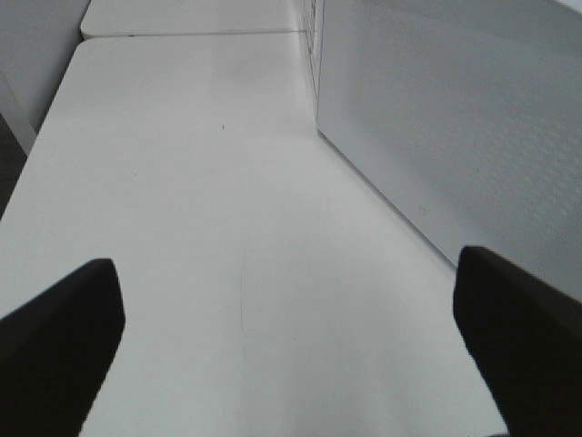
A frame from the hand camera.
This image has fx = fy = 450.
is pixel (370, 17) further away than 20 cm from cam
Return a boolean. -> true
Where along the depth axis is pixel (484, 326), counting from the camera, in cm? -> Roughly 11.0 cm from the viewpoint.
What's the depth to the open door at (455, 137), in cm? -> The open door at (455, 137) sits about 35.9 cm away.
